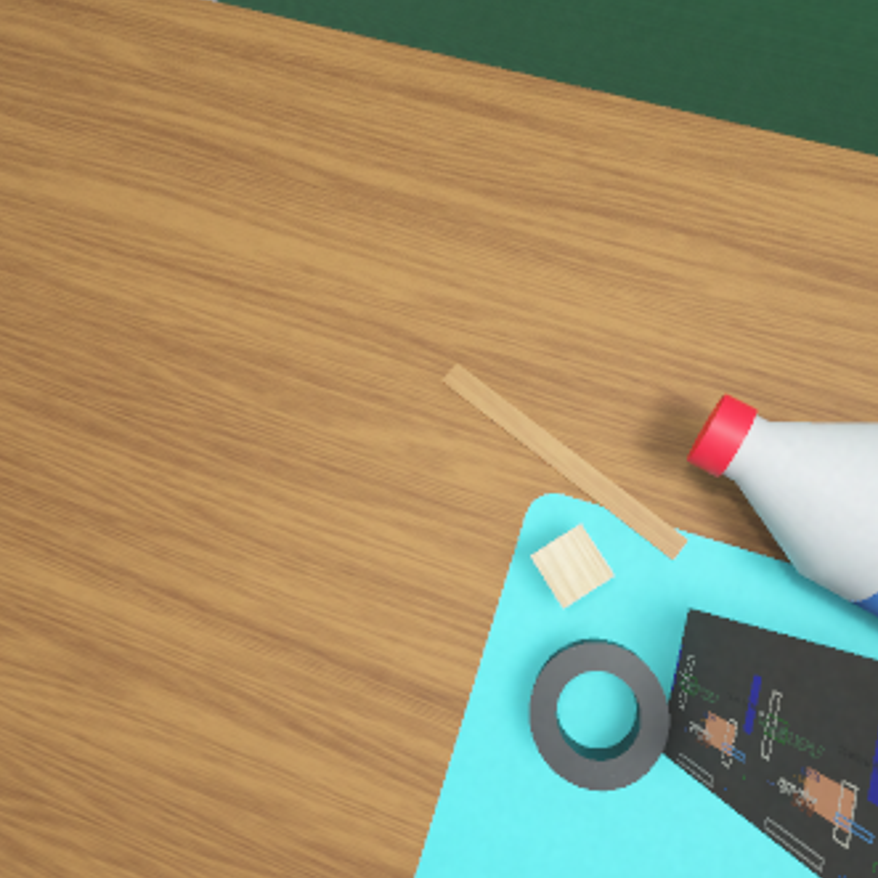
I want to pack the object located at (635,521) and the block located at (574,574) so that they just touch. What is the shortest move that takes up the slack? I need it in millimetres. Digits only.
13
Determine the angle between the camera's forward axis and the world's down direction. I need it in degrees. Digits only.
15
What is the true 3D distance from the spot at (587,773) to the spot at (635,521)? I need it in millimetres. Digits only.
99
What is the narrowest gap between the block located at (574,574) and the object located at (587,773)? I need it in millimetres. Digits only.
15
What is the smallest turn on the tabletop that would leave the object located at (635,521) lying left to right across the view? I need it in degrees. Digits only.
40
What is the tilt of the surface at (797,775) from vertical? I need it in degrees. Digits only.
17
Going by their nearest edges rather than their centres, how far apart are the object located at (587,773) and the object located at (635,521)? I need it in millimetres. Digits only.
40
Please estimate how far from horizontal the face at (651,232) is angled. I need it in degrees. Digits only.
0
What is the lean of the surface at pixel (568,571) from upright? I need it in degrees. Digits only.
90
